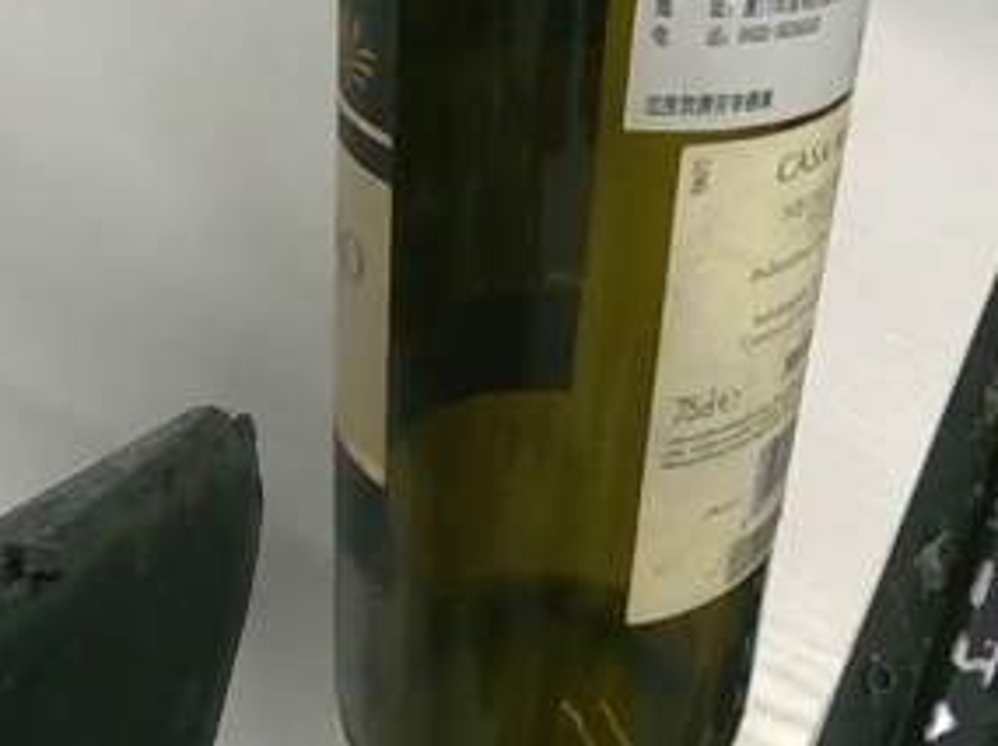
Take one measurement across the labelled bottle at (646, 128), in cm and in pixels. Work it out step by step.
True size ≈ 6.8 cm
Opposite edges: (341, 122), (845, 133)
Size in the image = √((845 − 341)² + (133 − 122)²) = 504 px
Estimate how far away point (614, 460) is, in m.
0.211
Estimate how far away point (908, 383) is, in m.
0.372
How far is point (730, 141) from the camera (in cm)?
19.3
